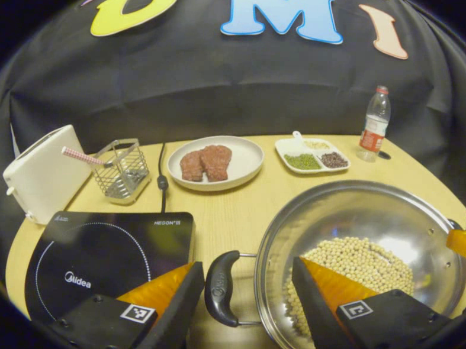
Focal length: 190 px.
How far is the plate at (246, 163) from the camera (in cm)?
38.2
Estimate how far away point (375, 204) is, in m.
0.205
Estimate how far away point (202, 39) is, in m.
0.335
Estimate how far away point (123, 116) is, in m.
0.437
